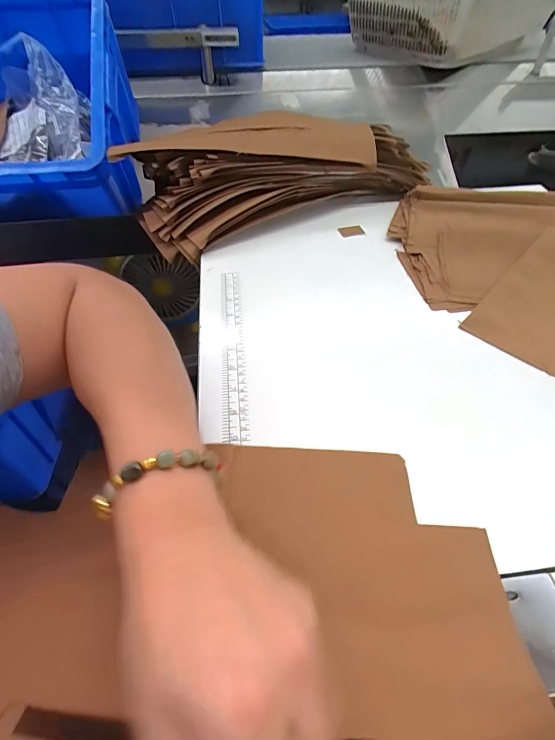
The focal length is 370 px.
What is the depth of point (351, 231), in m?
0.505
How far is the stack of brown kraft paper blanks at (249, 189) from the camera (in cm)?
51.9
